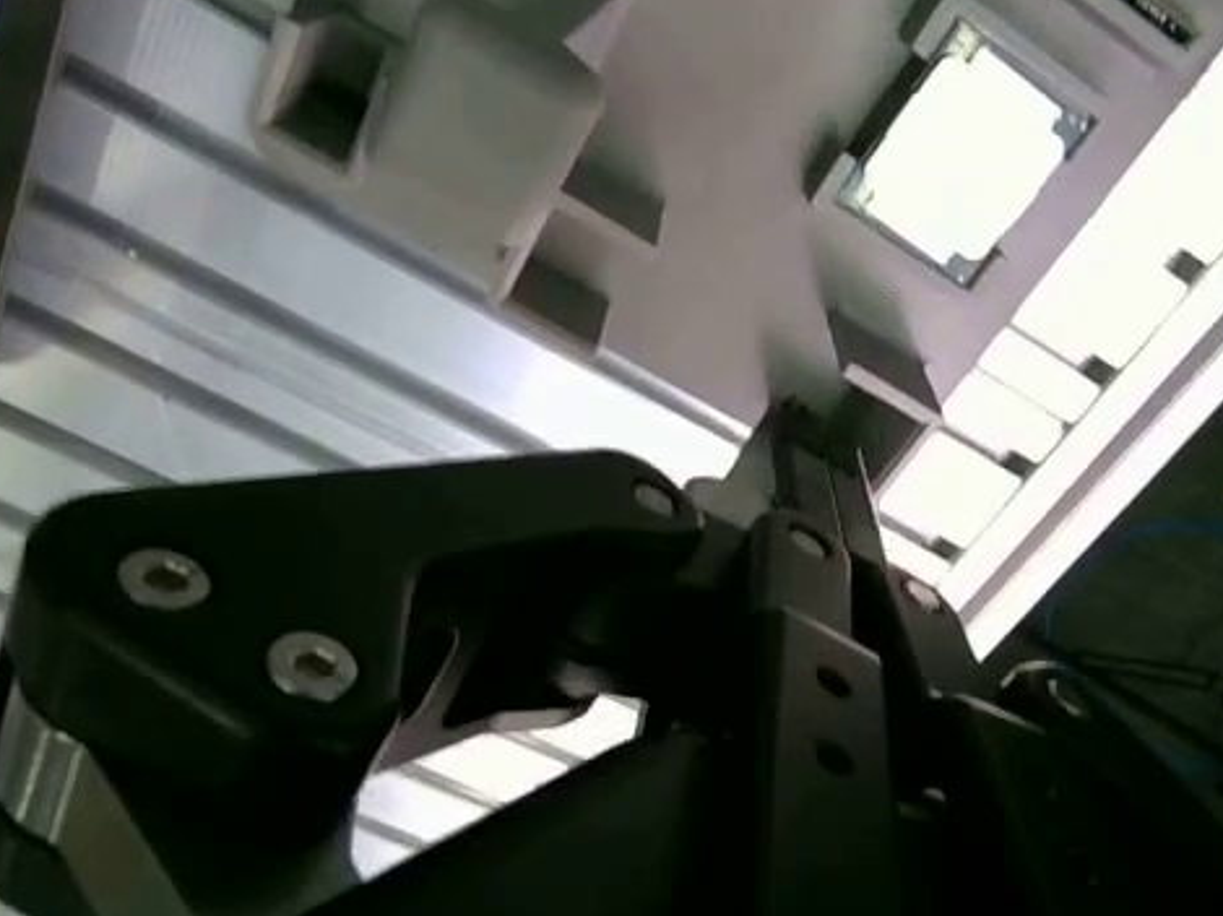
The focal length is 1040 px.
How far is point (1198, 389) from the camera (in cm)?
32.9
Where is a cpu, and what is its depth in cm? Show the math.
Location: (961, 160)
Opposite edges: (901, 110), (1028, 204)
Apparent size = √((1028 - 901)² + (204 - 110)²) = 158 px
True size ≈ 4.4 cm
Depth = focal length × true size / apparent size = 1040 × 4.4 / 158 = 29.0 cm
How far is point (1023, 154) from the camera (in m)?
0.27
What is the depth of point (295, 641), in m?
0.08
